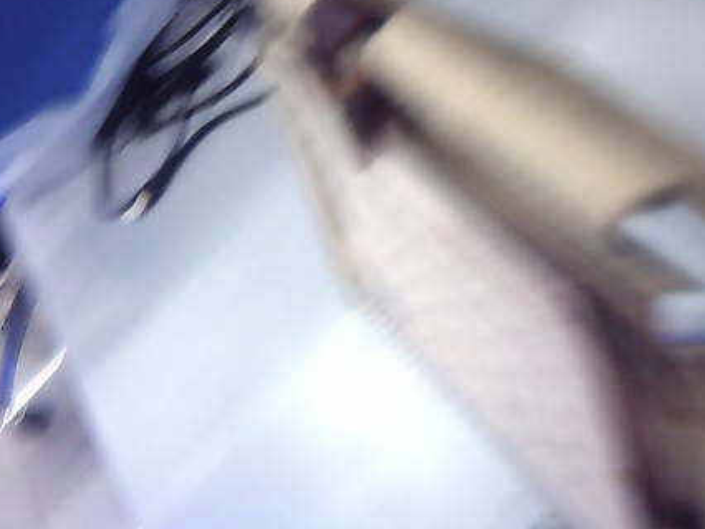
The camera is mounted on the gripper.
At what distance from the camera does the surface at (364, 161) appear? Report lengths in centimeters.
about 18.0 cm
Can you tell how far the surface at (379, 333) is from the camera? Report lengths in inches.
about 12.0 in
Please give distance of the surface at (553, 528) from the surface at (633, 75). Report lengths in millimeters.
about 174 mm
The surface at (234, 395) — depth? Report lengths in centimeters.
about 33.8 cm
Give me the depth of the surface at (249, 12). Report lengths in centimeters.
about 50.1 cm
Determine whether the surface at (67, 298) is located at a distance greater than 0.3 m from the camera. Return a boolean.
true
